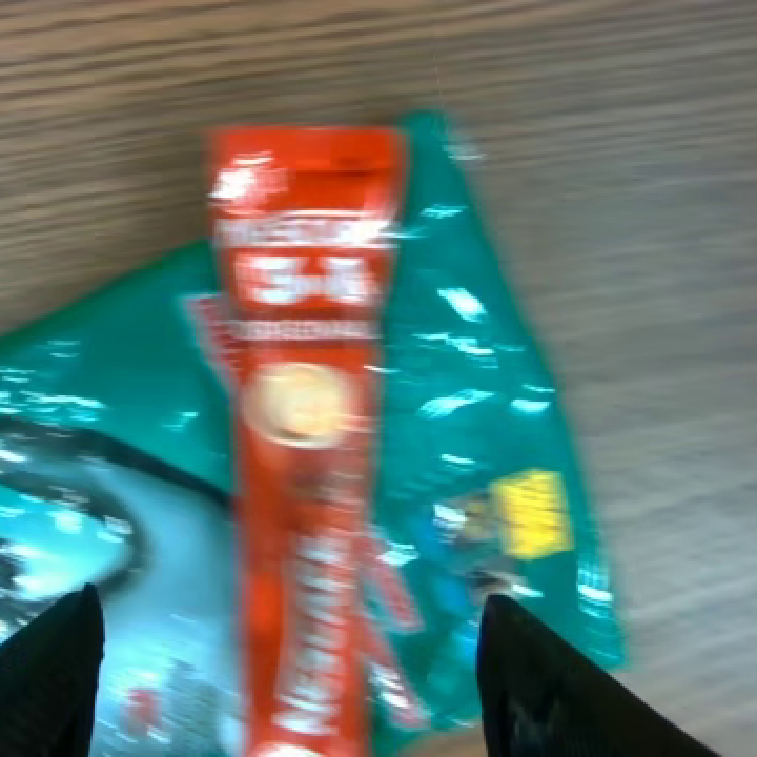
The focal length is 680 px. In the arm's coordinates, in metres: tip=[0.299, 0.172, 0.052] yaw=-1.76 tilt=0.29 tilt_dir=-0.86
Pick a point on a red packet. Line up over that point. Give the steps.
Red packet: pixel (308, 181)
Spot straight below the gripper: (251, 509)
Gap right in the image: about 0.010 m
Gap up in the image: about 0.063 m
Image right, in the arm's axes = (cos(yaw), sin(yaw)) = (cos(-1.76), sin(-1.76)) = (-0.188, -0.982)
Image up, in the arm's axes = (-sin(yaw), cos(yaw)) = (0.982, -0.188)
Move = gap right * image right + gap up * image up = 0.010 * (-0.188, -0.982) + 0.063 * (0.982, -0.188) = (0.060, -0.022) m
New position = tip + move = (0.299, 0.172) + (0.060, -0.022) = (0.359, 0.150) m
Length of the move = sqrt(0.060^2 + (-0.022)^2) = 0.064 m
Lined up before moving (within 0.02 m)? 0.064 >= 0.02, so no
